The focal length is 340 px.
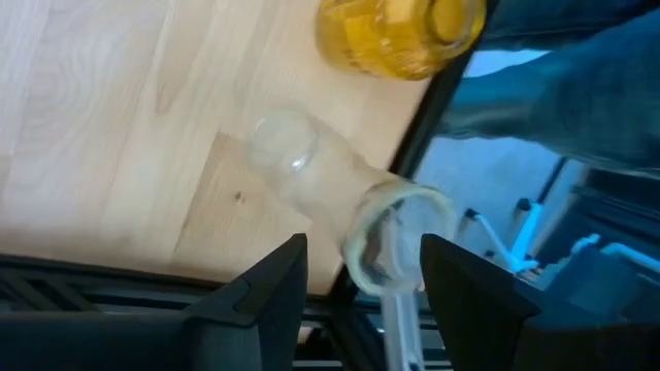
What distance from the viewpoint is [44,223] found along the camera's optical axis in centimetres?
19.5

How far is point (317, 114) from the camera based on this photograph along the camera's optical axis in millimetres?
248

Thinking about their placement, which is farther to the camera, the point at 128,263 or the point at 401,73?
the point at 128,263

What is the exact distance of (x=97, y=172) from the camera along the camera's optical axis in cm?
19.8

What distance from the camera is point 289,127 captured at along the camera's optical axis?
242 mm

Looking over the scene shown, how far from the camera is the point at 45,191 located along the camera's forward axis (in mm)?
190

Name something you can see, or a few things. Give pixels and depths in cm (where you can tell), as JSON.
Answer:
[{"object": "yellow vase", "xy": [397, 37], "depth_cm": 16.8}, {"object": "small clear vase", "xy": [330, 191]}, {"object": "black table rail", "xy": [433, 113], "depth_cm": 28.8}]

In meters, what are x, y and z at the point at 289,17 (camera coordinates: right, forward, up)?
(-0.028, 0.214, 0.111)

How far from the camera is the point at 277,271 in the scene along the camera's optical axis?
0.249ft

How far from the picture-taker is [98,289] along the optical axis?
0.695 ft

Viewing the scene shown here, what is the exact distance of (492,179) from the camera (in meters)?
1.250

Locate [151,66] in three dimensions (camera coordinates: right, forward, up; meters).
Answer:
(-0.105, 0.191, 0.071)

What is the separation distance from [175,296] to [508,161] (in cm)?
129.0

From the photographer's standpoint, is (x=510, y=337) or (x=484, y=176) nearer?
(x=510, y=337)

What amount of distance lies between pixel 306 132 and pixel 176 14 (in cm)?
10.9

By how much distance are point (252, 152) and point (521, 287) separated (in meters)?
0.199

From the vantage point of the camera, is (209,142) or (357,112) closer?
(209,142)

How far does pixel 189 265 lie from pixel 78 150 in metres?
0.104
